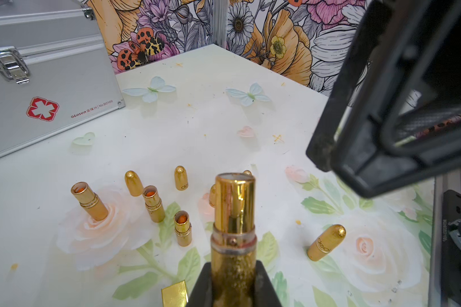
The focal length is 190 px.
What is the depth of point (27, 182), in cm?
28.4
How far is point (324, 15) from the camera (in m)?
0.513
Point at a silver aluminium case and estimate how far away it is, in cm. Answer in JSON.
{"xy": [41, 98], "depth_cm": 30.3}
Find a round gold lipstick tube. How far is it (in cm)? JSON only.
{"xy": [233, 206], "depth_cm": 7.8}
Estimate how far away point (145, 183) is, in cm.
30.6
